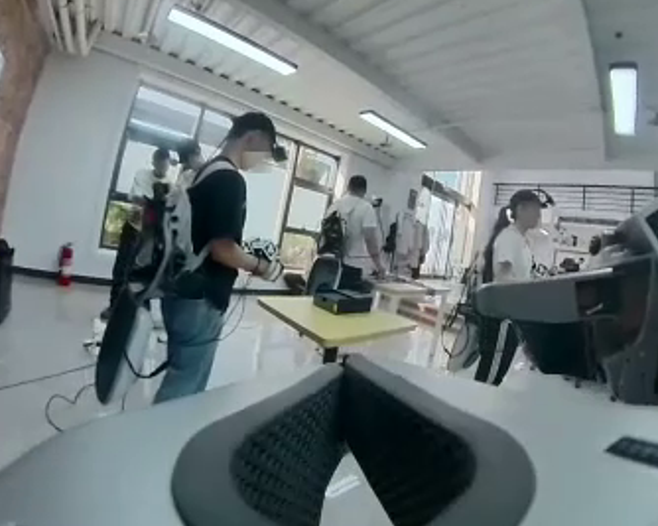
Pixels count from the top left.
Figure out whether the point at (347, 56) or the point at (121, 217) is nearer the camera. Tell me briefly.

It's the point at (347, 56).

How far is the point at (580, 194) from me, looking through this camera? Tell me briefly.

Roughly 4.31 meters from the viewpoint.

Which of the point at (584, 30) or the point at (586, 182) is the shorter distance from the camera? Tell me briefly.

That's the point at (584, 30).

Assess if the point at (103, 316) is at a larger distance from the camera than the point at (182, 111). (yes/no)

no

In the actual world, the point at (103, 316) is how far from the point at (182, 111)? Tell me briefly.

They're about 2.68 meters apart.

